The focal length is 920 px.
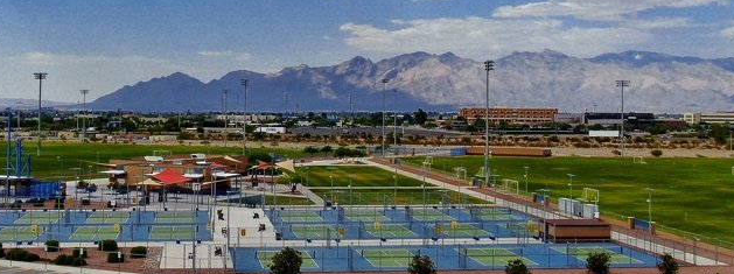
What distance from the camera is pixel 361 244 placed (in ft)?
210

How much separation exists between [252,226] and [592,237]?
85.7ft

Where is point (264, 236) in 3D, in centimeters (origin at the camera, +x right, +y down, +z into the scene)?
(-747, 724, 6742)

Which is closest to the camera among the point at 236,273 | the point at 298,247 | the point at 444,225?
the point at 236,273

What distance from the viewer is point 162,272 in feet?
170

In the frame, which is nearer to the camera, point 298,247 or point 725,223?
point 298,247

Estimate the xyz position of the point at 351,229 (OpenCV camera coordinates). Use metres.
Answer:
(-1.18, 7.24, 72.27)

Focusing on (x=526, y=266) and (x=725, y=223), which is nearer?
(x=526, y=266)

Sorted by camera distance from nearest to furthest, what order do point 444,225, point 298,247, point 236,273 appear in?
point 236,273 < point 298,247 < point 444,225

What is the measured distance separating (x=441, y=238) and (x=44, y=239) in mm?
28092

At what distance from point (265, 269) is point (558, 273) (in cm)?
1676

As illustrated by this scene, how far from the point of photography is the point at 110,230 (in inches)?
2807

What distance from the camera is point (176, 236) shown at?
67709mm

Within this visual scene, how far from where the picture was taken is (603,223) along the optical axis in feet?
216

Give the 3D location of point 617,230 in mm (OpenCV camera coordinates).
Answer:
(19445, 7242, 70669)

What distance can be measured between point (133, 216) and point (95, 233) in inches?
428

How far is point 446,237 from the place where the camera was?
68143 millimetres

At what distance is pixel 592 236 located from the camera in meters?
65.3

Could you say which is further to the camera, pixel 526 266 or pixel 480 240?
pixel 480 240

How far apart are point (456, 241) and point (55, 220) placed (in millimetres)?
33969

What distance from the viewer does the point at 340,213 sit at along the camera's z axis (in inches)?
3130

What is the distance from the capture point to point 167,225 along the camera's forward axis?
242ft

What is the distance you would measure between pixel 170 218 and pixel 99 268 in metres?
25.6
